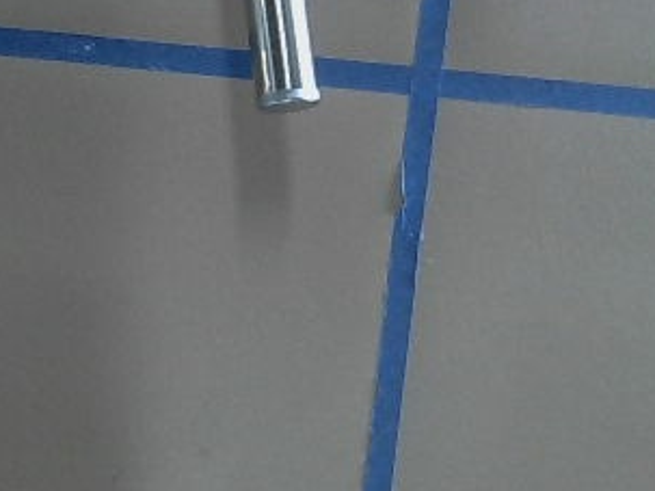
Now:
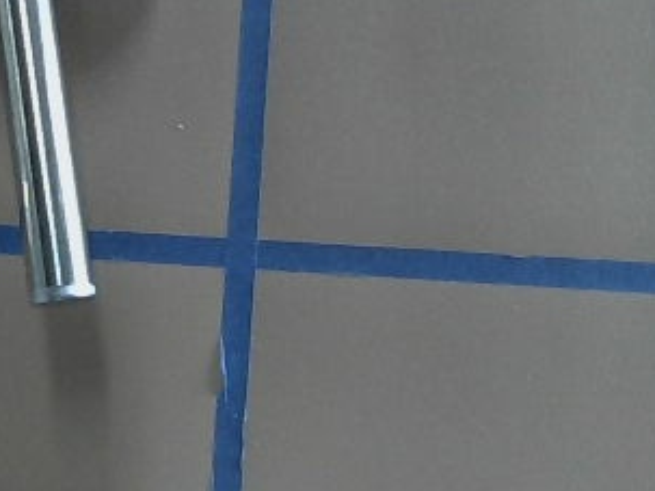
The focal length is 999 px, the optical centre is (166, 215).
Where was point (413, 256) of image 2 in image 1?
[591, 90]
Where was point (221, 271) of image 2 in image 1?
[405, 98]
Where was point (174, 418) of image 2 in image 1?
[353, 235]
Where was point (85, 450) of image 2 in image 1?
[267, 262]
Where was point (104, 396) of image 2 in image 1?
[288, 212]
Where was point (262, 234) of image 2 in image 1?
[447, 64]
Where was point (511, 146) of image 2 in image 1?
out of view
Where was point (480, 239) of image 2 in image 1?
out of view
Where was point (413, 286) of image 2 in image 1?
[589, 119]
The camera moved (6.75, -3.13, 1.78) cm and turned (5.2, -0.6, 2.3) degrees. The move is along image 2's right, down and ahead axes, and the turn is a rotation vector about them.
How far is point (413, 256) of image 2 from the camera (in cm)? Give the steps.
In image 1: (591, 90)
Lens distortion: small
Without the rotation = (591, 90) rotated by (-5.2, 0.6, -2.3) degrees = (596, 164)
Shift in x = 596 − 413 = 183 px
Pixels from centre = 596 − 166 = 430 px
Depth = (focal length × move right − pixels from centre × move ahead) / shift = (999 × 6.75 − 430 × 1.78) / 183 = (6743.25 − 765.4) / 183 = 5977.85 / 183 = 32.7 cm
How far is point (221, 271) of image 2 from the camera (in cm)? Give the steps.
In image 1: (405, 98)
Lens distortion: small
Without the rotation = (405, 98) rotated by (-5.2, 0.6, -2.3) degrees = (411, 179)
Shift in x = 411 − 221 = 190 px
Pixels from centre = 411 − 166 = 245 px
Depth = (focal length × move right − pixels from centre × move ahead) / shift = (999 × 6.75 − 245 × 1.78) / 190 = (6743.25 − 436.1) / 190 = 6307.15 / 190 = 33.2 cm
